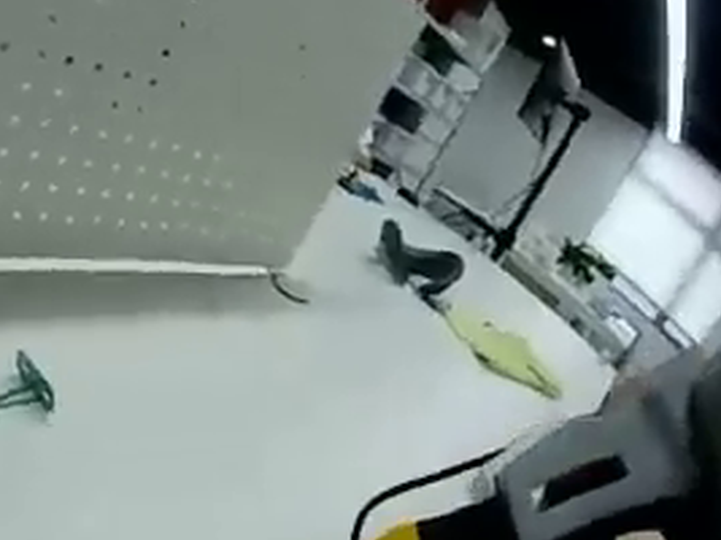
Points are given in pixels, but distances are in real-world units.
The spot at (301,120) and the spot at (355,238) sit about 55.3 centimeters from each other.
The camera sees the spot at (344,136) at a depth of 63.4 centimeters.
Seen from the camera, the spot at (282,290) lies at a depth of 66.1 centimeters.
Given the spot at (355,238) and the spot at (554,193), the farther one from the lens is the spot at (554,193).
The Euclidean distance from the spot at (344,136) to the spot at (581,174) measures 543.8 centimeters.
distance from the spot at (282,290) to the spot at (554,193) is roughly 539.6 centimeters
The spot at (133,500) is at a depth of 27.4 centimeters.
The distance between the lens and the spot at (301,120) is 56.6 centimeters.
